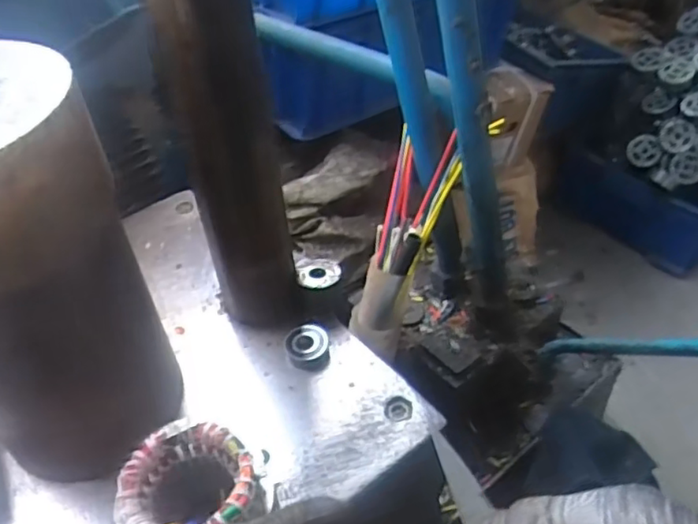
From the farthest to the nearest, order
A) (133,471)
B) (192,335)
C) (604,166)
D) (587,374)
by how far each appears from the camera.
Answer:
(604,166)
(587,374)
(192,335)
(133,471)

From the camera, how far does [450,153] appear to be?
0.523 metres

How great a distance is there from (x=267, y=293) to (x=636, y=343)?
0.883ft

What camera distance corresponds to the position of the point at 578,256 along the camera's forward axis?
1.088 meters

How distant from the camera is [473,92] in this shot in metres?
0.451

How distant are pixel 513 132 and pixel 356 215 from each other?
37.2 centimetres

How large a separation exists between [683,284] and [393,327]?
0.691m

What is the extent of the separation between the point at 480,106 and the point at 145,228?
0.337 m

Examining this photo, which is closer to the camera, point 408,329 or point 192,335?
point 192,335

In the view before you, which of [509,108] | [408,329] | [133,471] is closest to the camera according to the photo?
[133,471]

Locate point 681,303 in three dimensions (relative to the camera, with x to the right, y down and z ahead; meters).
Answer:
(0.537, 0.067, 1.034)

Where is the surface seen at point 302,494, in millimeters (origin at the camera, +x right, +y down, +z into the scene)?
(-30, 152, 408)

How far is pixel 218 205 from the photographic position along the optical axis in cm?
43.4

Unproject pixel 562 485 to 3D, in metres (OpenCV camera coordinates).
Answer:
(0.176, 0.184, 0.523)

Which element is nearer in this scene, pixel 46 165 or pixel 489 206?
pixel 46 165

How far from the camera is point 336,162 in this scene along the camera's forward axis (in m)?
0.701

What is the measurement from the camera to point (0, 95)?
29.6 cm

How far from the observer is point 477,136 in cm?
47.2

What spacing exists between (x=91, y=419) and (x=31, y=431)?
0.036 m

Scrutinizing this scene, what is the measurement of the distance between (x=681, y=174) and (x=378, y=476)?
2.517 ft

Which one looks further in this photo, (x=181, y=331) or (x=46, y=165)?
(x=181, y=331)

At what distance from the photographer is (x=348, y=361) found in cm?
47.6

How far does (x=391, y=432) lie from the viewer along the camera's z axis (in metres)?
0.434
